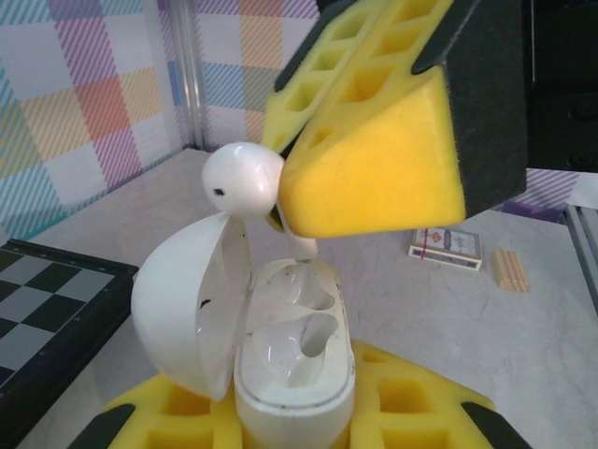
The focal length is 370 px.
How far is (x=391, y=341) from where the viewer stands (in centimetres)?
37.2

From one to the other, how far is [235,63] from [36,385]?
0.633 meters

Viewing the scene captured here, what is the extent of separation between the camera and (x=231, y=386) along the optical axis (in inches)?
2.59

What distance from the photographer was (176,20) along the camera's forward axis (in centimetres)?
69.8

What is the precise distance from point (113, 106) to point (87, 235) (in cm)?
24.6

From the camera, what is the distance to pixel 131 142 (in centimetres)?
68.4

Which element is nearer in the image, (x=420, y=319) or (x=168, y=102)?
(x=420, y=319)

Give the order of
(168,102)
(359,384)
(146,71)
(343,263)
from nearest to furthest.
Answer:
(359,384), (343,263), (146,71), (168,102)

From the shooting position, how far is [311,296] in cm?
7.7

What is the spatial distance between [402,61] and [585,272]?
0.547 meters

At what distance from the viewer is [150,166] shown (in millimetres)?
742

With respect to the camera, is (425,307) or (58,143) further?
(58,143)

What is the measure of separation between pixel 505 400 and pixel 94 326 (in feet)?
1.263

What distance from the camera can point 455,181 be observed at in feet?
0.228

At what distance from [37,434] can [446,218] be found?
365 mm

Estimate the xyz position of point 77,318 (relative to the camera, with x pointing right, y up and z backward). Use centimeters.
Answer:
(-20.3, -8.7, -34.0)

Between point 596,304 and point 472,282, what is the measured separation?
0.137 meters

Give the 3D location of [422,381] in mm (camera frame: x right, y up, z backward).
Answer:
(24, -29, -67)

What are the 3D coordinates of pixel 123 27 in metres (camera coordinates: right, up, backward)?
(-0.287, 0.334, -0.613)

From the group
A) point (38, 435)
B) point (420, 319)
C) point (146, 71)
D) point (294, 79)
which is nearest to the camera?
point (294, 79)

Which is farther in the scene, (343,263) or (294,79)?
(343,263)

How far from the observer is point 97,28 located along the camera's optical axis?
0.571m

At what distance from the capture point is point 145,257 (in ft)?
1.573
